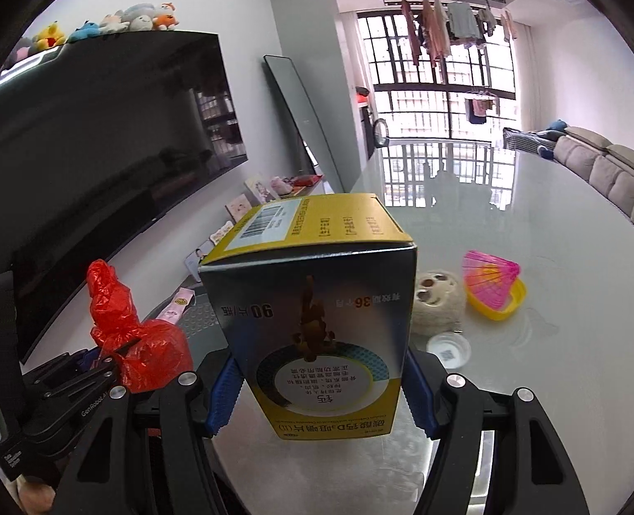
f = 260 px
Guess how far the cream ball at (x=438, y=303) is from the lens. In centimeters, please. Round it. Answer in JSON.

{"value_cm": 21}

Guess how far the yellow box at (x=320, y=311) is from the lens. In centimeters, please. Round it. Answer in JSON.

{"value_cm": 7}

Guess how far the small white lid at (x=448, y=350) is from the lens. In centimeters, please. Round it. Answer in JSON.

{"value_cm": 20}

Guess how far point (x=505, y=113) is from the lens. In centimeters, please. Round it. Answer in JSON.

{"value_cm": 259}

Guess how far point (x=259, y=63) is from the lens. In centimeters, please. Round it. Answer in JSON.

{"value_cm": 151}

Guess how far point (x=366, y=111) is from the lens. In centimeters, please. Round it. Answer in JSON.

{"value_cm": 286}

